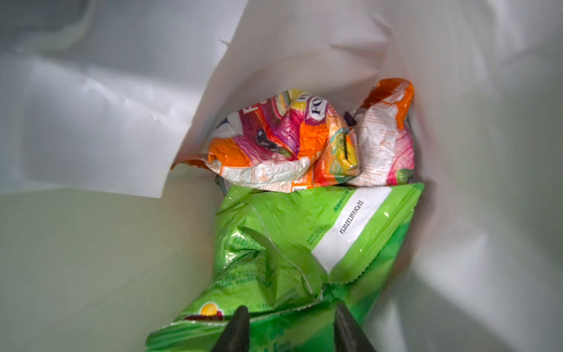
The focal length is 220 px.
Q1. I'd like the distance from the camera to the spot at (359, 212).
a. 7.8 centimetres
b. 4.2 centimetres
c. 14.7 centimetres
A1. c.

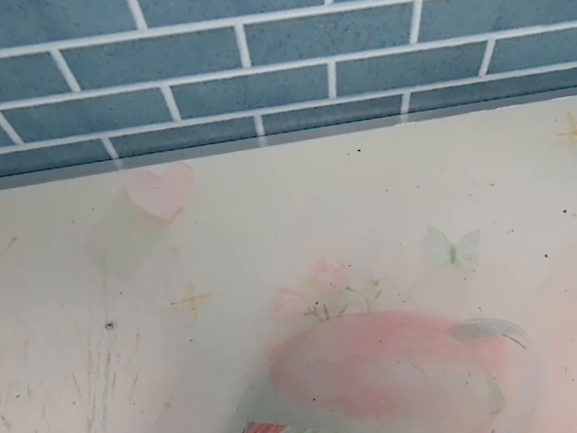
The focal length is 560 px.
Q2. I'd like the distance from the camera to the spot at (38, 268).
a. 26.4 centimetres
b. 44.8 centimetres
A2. b.

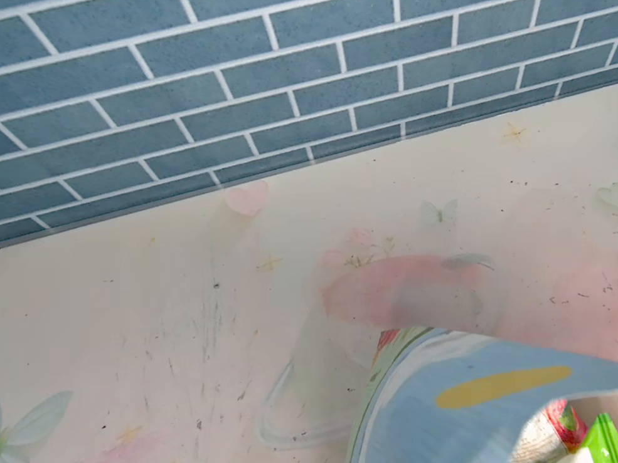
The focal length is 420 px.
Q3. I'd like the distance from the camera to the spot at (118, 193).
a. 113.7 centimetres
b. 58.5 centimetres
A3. b.

